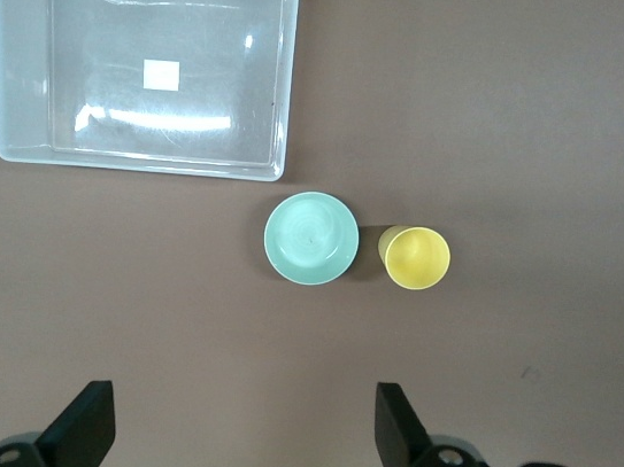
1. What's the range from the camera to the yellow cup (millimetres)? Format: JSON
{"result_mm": 576}
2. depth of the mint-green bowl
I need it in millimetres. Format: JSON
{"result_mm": 605}
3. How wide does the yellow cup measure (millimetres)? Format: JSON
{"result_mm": 86}
